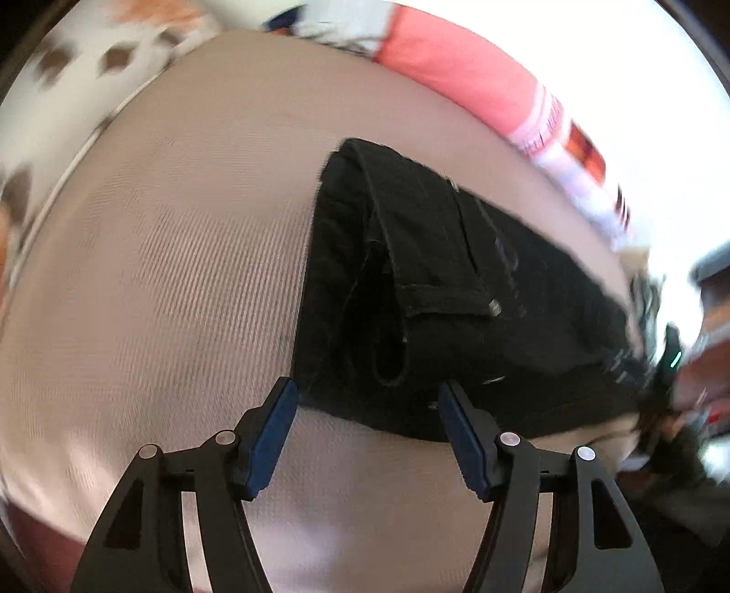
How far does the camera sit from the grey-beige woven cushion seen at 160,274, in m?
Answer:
0.174 m
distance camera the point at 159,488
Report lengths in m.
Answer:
0.049 m
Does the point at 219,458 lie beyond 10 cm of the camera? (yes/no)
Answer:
No
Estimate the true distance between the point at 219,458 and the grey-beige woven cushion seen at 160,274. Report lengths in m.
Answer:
0.174 m
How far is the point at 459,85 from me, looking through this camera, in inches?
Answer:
14.0 in
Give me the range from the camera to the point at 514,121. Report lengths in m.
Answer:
0.387 m
